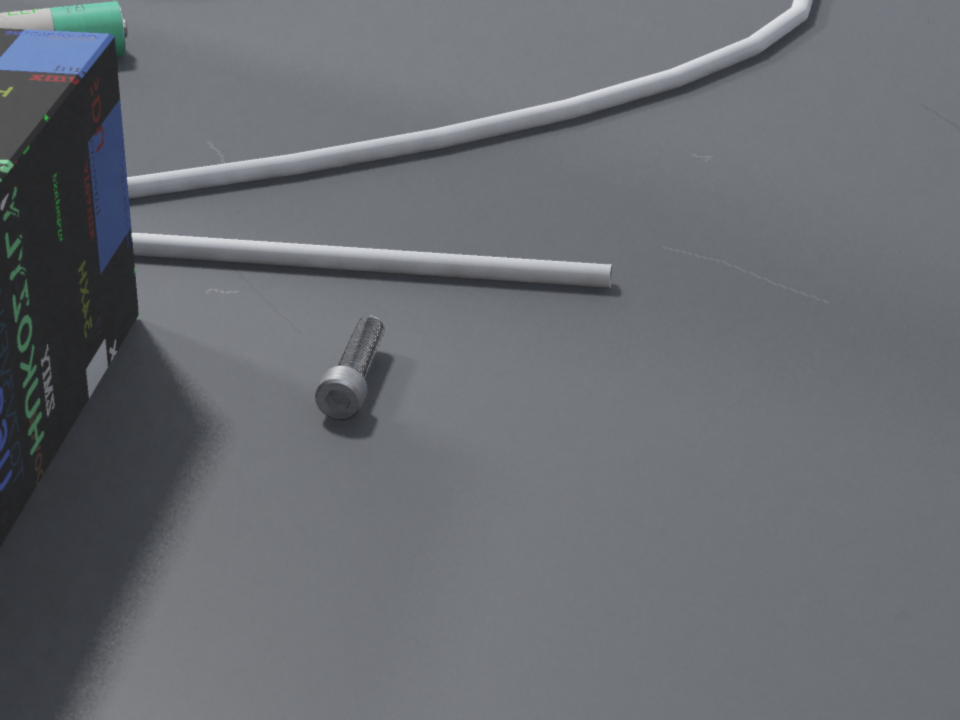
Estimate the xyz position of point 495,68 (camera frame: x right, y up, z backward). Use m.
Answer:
(0.004, 0.076, -0.614)

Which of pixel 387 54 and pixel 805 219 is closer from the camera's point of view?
pixel 805 219

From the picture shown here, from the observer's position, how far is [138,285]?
0.508 meters

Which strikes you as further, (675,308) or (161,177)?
(161,177)

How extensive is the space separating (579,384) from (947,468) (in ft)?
0.246

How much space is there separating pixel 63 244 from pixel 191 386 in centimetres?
4.4

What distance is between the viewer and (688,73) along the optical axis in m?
0.601

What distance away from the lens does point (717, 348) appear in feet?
1.582

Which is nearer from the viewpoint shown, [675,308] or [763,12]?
[675,308]

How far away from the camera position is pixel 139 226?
0.533 meters

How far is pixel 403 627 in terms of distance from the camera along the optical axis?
15.66 inches

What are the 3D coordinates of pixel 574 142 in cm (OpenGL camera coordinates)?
(2.3, 5.3, -57.3)

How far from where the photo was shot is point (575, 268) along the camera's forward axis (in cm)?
50.4

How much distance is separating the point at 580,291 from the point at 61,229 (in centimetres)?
11.9

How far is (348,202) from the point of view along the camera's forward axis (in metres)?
0.544

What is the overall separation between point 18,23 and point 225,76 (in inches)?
2.16

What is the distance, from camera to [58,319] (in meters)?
0.442
